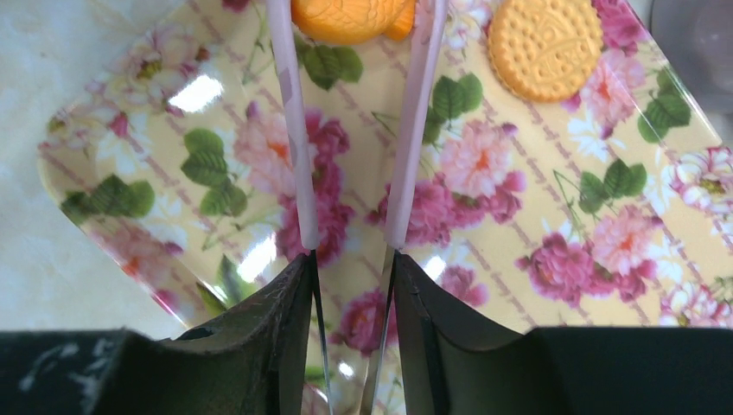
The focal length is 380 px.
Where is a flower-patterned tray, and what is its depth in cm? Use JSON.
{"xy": [558, 235], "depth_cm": 16.5}
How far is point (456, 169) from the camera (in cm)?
15.7
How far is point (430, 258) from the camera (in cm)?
15.9
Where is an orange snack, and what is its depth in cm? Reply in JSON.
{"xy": [342, 22], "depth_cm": 13.2}
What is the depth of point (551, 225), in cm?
16.4
